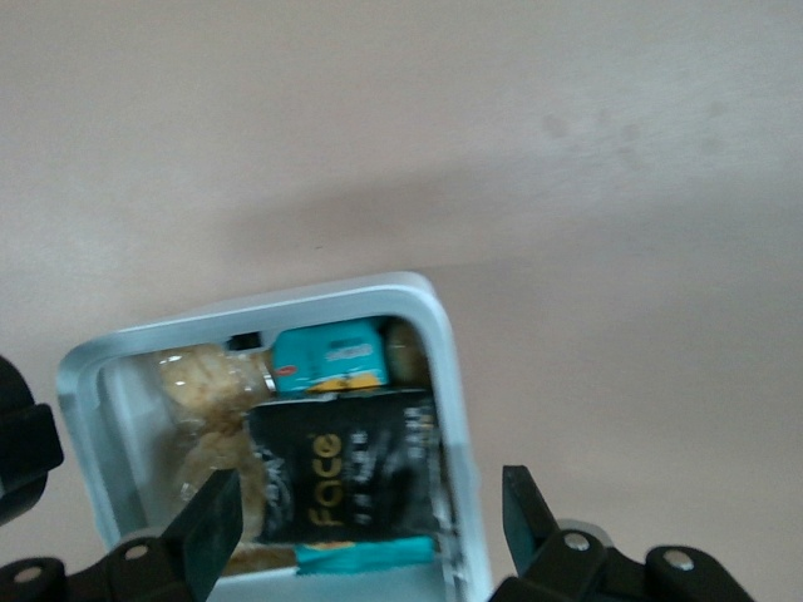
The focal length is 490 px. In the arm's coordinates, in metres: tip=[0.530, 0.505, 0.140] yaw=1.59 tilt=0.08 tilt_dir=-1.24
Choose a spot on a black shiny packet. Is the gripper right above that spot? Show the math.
Black shiny packet: at (345, 470)
Going straight down, the gripper lands at: (380, 449)
Offset right in the image ≈ -0.014 m
Offset up in the image ≈ -0.009 m
Image right, in the arm's axes = (cos(yaw), sin(yaw)) = (cos(1.59), sin(1.59)) = (-0.019, 1.000)
Image up, in the arm's axes = (-sin(yaw), cos(yaw)) = (-1.000, -0.019)
Move = offset right · image right + offset up · image up = -0.014 · (-0.019, 1.000) + (-0.009) · (-1.000, -0.019) = (0.009, -0.014) m
New position = tip + move = (0.530, 0.505) + (0.009, -0.014) = (0.539, 0.491) m
Distance to move = √(0.009² + (-0.014)²) = 0.017 m
Lined up (within 0.02 m)? 0.017 < 0.02, so yes
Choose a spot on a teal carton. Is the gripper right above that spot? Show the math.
Teal carton: at (329, 358)
Going straight down, the gripper lands at: (380, 449)
Offset right in the image ≈ -0.024 m
Offset up in the image ≈ 0.029 m
Image right, in the arm's axes = (cos(yaw), sin(yaw)) = (cos(1.59), sin(1.59)) = (-0.019, 1.000)
Image up, in the arm's axes = (-sin(yaw), cos(yaw)) = (-1.000, -0.019)
Move = offset right · image right + offset up · image up = -0.024 · (-0.019, 1.000) + 0.029 · (-1.000, -0.019) = (-0.029, -0.025) m
New position = tip + move = (0.530, 0.505) + (-0.029, -0.025) = (0.501, 0.480) m
Distance to move = √((-0.029)² + (-0.025)²) = 0.038 m
Lined up (within 0.02 m)? 0.038 ≥ 0.02, so no
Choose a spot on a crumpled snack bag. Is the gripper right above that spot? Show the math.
Crumpled snack bag: at (207, 406)
Going straight down, the gripper lands at: (380, 449)
Offset right in the image ≈ -0.084 m
Offset up in the image ≈ 0.005 m
Image right, in the arm's axes = (cos(yaw), sin(yaw)) = (cos(1.59), sin(1.59)) = (-0.019, 1.000)
Image up, in the arm's axes = (-sin(yaw), cos(yaw)) = (-1.000, -0.019)
Move = offset right · image right + offset up · image up = -0.084 · (-0.019, 1.000) + 0.005 · (-1.000, -0.019) = (-0.003, -0.084) m
New position = tip + move = (0.530, 0.505) + (-0.003, -0.084) = (0.527, 0.421) m
Distance to move = √((-0.003)² + (-0.084)²) = 0.084 m
Lined up (within 0.02 m)? 0.084 ≥ 0.02, so no
